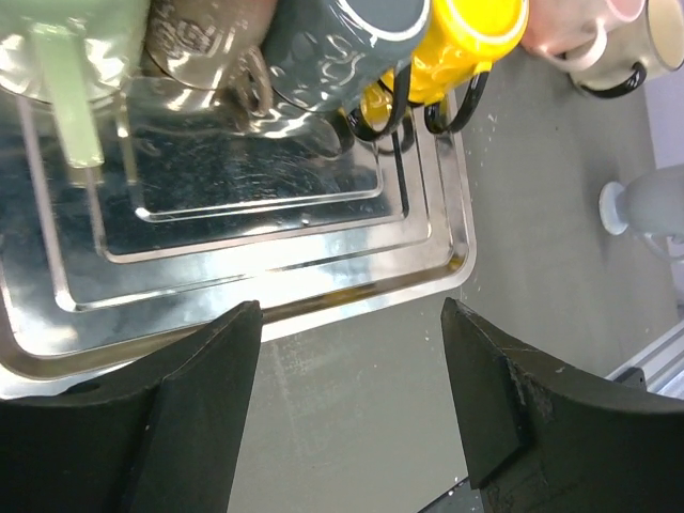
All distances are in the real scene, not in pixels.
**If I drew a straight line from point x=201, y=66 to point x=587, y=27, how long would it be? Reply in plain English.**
From point x=201, y=66 to point x=587, y=27 it is 34.4 centimeters.

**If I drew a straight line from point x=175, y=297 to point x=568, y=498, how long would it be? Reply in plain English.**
From point x=175, y=297 to point x=568, y=498 it is 22.9 centimeters.

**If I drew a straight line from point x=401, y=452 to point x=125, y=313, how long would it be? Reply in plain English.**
From point x=401, y=452 to point x=125, y=313 it is 23.1 centimeters.

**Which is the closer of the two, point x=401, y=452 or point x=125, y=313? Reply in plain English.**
Weighing point x=401, y=452 against point x=125, y=313 for camera distance, the nearer is point x=125, y=313.

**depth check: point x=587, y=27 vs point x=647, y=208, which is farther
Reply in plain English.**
Of the two, point x=587, y=27 and point x=647, y=208, the farther is point x=647, y=208.

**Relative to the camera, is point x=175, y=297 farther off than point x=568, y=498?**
yes

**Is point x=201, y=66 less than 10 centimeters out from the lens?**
no

